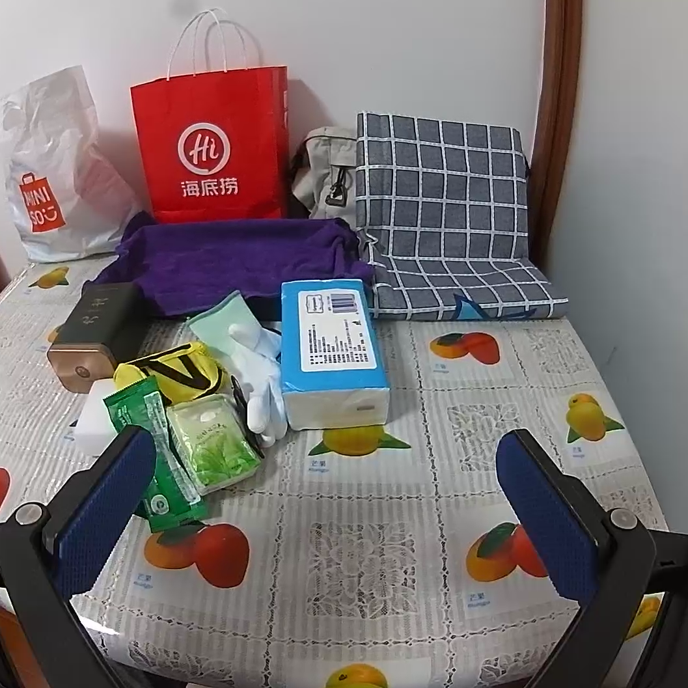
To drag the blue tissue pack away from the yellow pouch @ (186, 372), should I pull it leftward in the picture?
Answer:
no
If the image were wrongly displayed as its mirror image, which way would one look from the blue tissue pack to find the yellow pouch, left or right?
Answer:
right
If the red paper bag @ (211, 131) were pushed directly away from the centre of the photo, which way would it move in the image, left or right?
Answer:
left
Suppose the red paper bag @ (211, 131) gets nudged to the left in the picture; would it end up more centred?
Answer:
no
